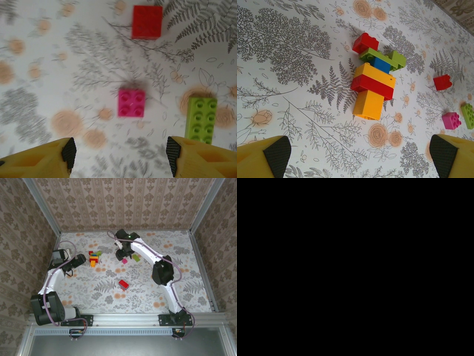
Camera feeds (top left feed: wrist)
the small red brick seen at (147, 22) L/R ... right
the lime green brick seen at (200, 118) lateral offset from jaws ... right 0.101 m
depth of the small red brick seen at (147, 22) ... 0.154 m
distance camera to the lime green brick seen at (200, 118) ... 0.179 m
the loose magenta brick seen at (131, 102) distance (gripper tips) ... 0.078 m
